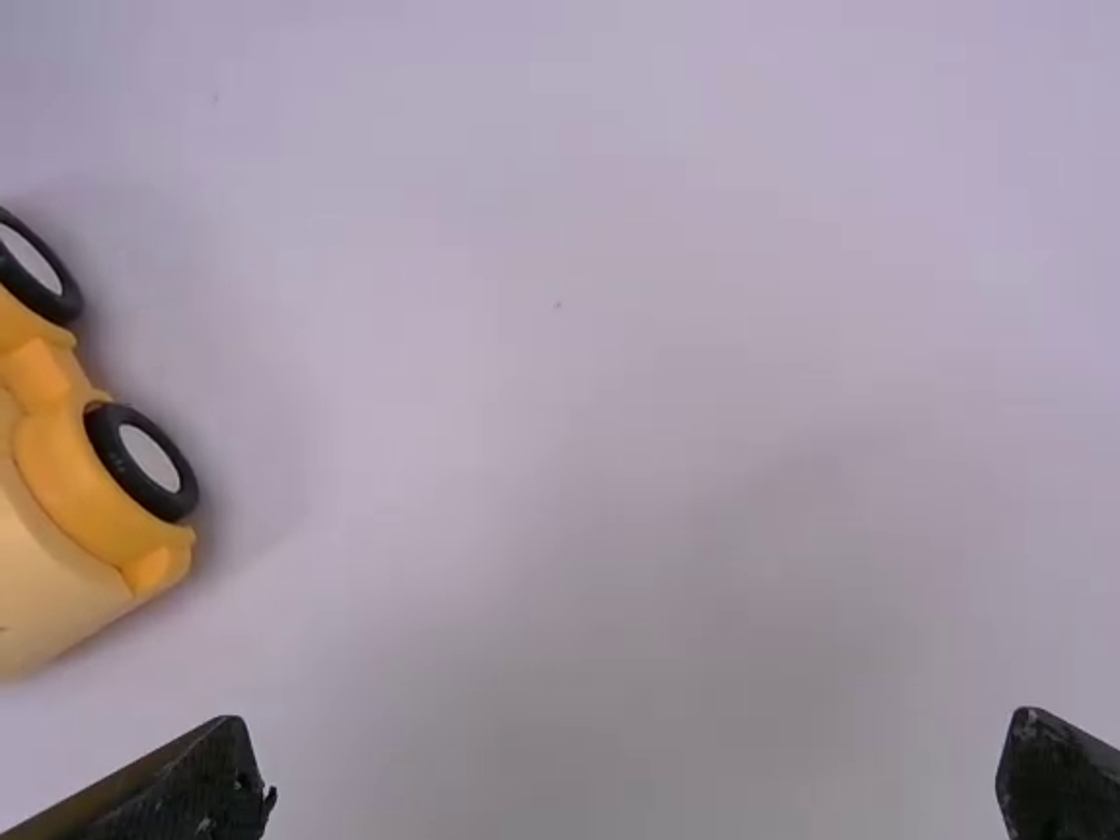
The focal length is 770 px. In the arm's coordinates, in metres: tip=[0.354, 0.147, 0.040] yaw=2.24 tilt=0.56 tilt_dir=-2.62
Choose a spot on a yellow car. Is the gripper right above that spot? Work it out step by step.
Yellow car: pixel (98, 488)
Going straight down, the gripper lands at: (602, 667)
Error right in the image ≈ -0.091 m
Error up in the image ≈ 0.038 m
Image right, in the arm's axes = (cos(yaw), sin(yaw)) = (cos(2.24), sin(2.24)) = (-0.620, 0.784)
Image up, in the arm's axes = (-sin(yaw), cos(yaw)) = (-0.784, -0.620)
Move = error right · image right + error up · image up = -0.091 · (-0.620, 0.784) + 0.038 · (-0.784, -0.620) = (0.027, -0.095) m
Goal = tip + move = (0.354, 0.147) + (0.027, -0.095) = (0.381, 0.052) m
Length of the move = √(0.027² + (-0.095)²) = 0.099 m
Lined up (within 0.02 m)? 0.099 ≥ 0.02, so no
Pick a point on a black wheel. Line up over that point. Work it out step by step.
Black wheel: pixel (141, 457)
Going straight down, the gripper lands at: (602, 667)
Error right in the image ≈ -0.089 m
Error up in the image ≈ 0.045 m
Image right, in the arm's axes = (cos(yaw), sin(yaw)) = (cos(2.24), sin(2.24)) = (-0.620, 0.784)
Image up, in the arm's axes = (-sin(yaw), cos(yaw)) = (-0.784, -0.620)
Move = error right · image right + error up · image up = -0.089 · (-0.620, 0.784) + 0.045 · (-0.784, -0.620) = (0.020, -0.098) m
Goal = tip + move = (0.354, 0.147) + (0.020, -0.098) = (0.374, 0.049) m
Length of the move = √(0.020² + (-0.098)²) = 0.100 m
Lined up before moving (within 0.02 m)? 0.100 ≥ 0.02, so no
